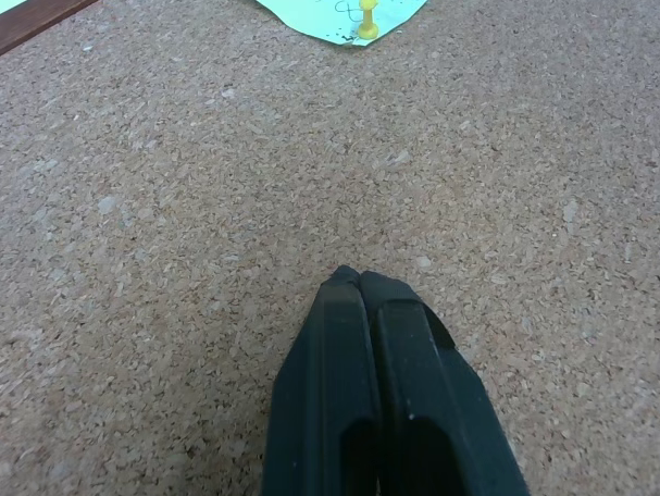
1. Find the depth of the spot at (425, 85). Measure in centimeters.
14.4
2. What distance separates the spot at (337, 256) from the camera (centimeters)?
11.0
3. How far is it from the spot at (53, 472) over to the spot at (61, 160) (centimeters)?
8.5
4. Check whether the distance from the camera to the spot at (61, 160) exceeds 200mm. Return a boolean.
false
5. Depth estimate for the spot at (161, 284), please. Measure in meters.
0.105
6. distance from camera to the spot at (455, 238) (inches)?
4.5
